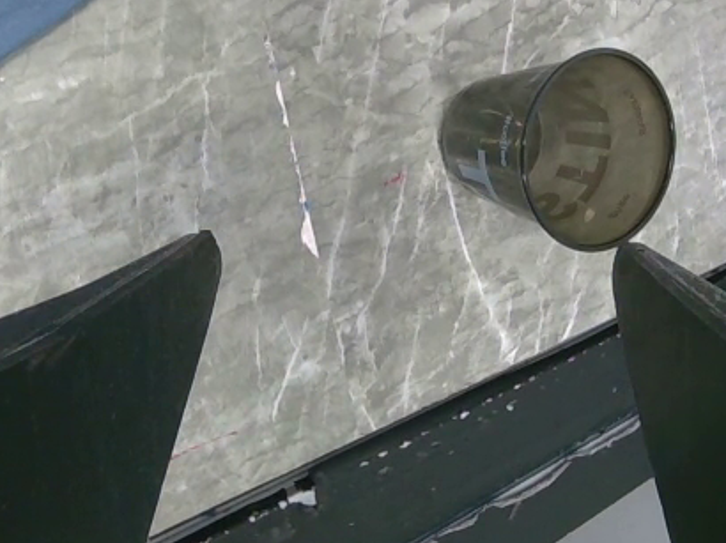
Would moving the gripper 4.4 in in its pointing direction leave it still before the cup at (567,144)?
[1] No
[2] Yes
[2] Yes
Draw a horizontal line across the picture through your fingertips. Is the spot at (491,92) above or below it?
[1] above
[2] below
[1] above
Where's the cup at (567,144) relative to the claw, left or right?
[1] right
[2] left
[1] right
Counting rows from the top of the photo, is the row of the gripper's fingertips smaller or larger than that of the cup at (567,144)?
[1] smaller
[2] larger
[2] larger
